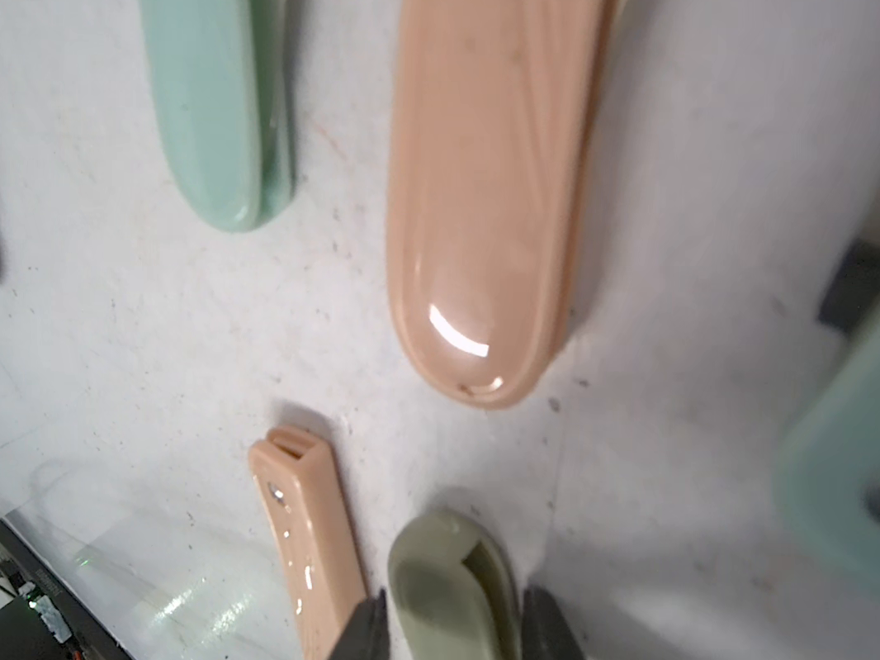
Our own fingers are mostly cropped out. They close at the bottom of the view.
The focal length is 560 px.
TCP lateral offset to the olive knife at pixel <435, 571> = 0.3 cm to the left.
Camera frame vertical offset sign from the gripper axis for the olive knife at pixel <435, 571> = Up.
